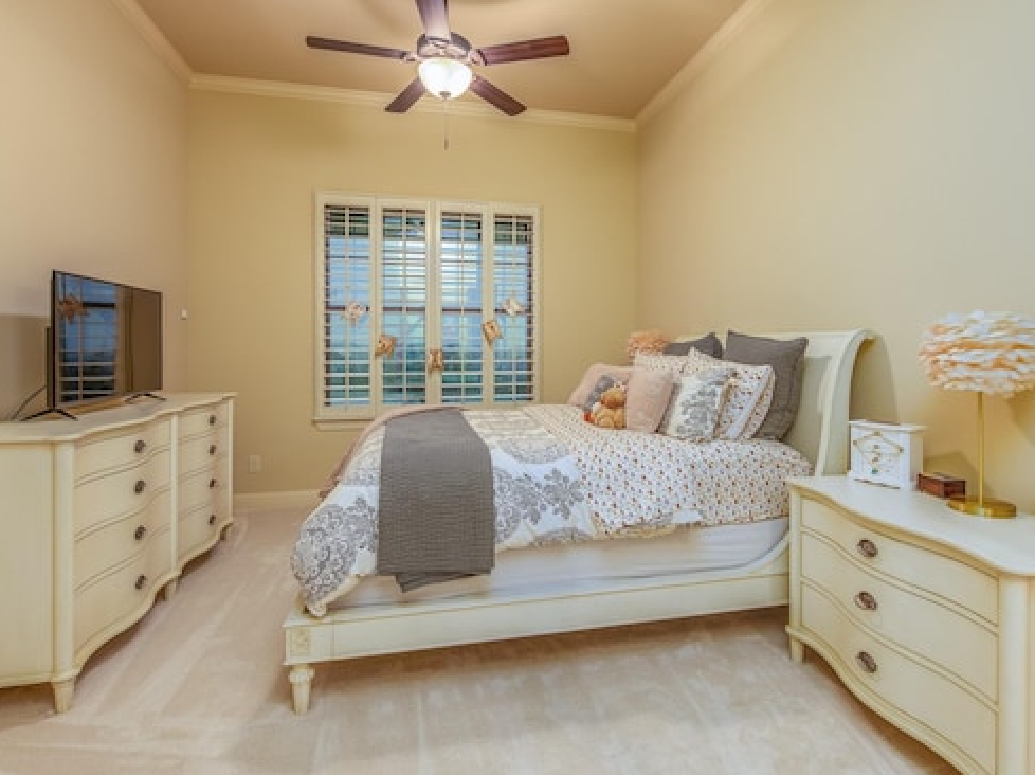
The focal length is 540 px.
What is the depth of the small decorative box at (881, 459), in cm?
196.4
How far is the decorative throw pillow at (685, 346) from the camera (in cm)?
308.8
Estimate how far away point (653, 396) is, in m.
2.58
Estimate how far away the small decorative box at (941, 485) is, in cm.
178.8
